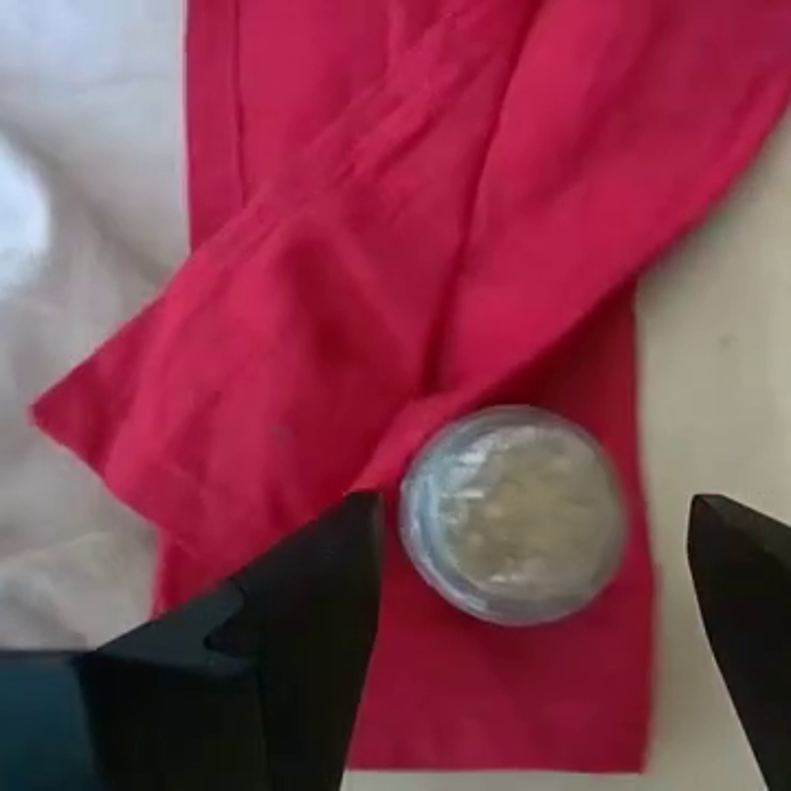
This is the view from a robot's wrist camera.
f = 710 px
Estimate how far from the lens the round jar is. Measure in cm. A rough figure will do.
12 cm.
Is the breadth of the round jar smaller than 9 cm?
Yes.
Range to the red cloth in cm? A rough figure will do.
18 cm.
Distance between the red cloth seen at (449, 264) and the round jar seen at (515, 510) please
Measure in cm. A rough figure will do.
8 cm.
